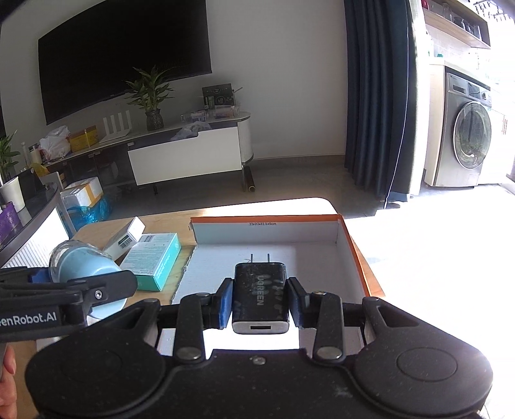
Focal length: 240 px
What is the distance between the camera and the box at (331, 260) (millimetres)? Maybe 311 millimetres.
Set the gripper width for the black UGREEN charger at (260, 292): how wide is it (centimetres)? Best guess: 2.5 centimetres.
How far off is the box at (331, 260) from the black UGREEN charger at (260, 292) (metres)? The distance is about 0.219 metres.
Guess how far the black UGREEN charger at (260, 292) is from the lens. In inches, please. I'd say 4.5 inches.
